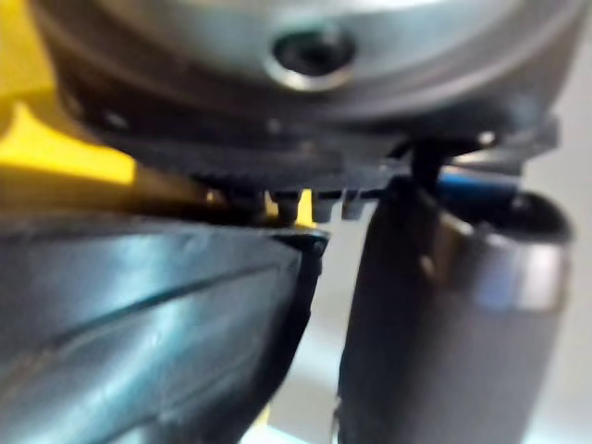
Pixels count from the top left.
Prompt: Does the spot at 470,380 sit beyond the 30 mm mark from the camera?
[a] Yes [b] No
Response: a

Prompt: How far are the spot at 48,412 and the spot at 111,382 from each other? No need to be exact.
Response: 18 mm

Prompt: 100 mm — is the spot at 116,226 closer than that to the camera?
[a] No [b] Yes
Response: b

